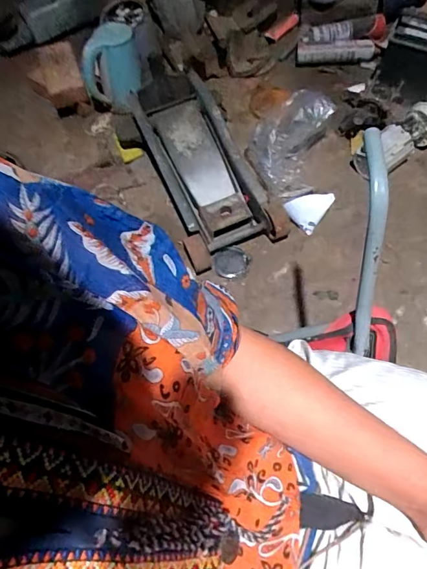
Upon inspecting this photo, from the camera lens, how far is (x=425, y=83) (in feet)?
3.729

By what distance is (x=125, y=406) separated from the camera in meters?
0.256

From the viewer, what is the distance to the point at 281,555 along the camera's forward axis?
0.353m

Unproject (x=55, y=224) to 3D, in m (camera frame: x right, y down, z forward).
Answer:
(-0.095, -0.037, 0.251)

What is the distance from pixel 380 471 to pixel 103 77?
127.6cm

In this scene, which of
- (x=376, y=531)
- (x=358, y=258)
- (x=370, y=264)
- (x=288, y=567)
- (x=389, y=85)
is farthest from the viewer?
(x=389, y=85)

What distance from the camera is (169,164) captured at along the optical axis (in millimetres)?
1091

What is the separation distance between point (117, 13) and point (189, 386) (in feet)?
4.622

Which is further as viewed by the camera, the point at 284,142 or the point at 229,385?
the point at 284,142

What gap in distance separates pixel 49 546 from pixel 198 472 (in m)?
0.130

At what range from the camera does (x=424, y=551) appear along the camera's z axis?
1.239ft

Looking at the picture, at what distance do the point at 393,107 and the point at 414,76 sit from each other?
13.8 cm

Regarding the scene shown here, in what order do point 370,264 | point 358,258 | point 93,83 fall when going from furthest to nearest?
1. point 93,83
2. point 358,258
3. point 370,264

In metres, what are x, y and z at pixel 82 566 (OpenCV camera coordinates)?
(-0.070, 0.151, 0.221)

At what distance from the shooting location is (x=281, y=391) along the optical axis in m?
0.382

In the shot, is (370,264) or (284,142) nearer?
(370,264)

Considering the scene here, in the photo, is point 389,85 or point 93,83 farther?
point 93,83

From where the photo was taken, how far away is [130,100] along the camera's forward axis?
3.937 feet

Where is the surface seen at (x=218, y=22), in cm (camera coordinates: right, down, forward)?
(1.5, -81.5, 128.8)

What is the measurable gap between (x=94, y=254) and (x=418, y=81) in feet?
3.963

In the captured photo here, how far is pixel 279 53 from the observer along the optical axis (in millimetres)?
1404

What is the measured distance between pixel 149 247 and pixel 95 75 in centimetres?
115.1

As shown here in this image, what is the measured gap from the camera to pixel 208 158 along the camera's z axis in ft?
3.570
